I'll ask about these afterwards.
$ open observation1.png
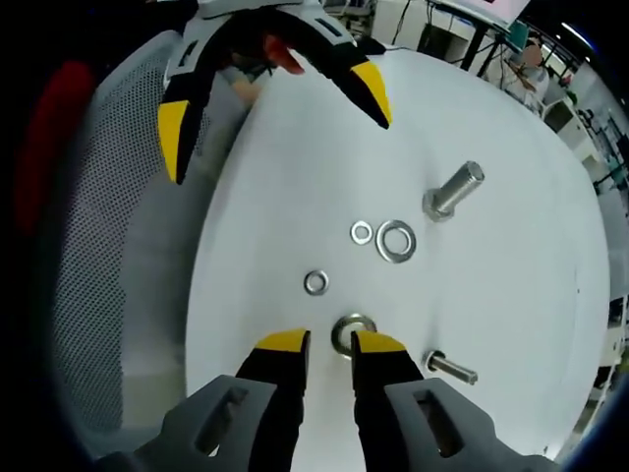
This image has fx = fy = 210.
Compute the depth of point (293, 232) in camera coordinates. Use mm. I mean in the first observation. 169
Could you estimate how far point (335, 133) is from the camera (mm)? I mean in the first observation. 197
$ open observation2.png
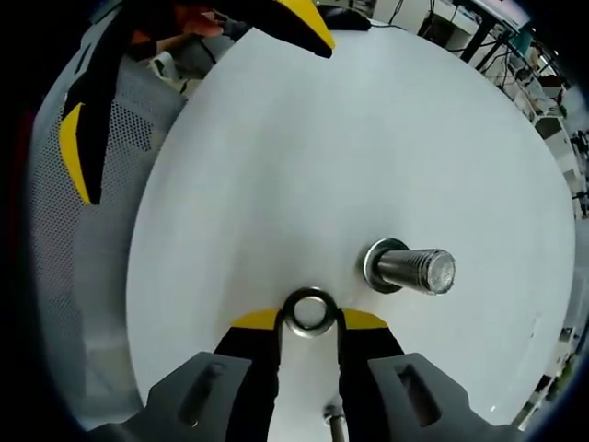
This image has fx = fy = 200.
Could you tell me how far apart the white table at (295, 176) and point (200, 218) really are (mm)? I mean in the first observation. 110
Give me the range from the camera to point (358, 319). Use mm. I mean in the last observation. 84
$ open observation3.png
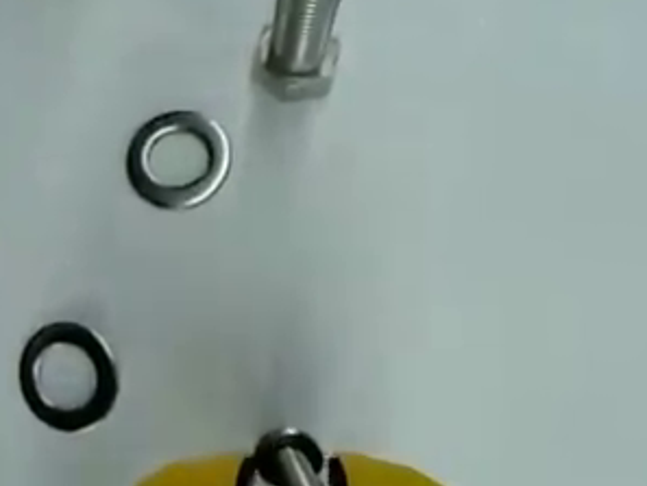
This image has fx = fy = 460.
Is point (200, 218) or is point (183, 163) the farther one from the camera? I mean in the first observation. point (200, 218)
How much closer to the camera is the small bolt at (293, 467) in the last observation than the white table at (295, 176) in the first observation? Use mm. 65
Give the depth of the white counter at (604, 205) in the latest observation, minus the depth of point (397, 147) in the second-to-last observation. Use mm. 44
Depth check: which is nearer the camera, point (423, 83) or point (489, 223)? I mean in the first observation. point (489, 223)
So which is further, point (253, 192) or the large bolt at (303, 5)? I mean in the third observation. point (253, 192)
